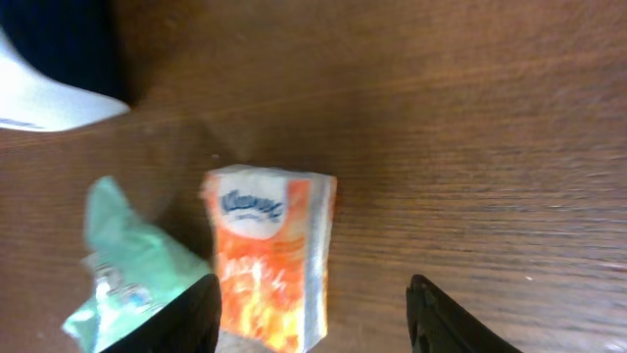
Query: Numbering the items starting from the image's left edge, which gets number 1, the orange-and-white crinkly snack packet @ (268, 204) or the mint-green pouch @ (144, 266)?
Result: The mint-green pouch
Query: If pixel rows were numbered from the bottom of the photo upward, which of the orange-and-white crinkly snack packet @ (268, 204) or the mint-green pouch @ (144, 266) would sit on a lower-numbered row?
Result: The mint-green pouch
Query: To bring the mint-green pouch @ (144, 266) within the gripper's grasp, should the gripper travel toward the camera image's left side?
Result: Yes
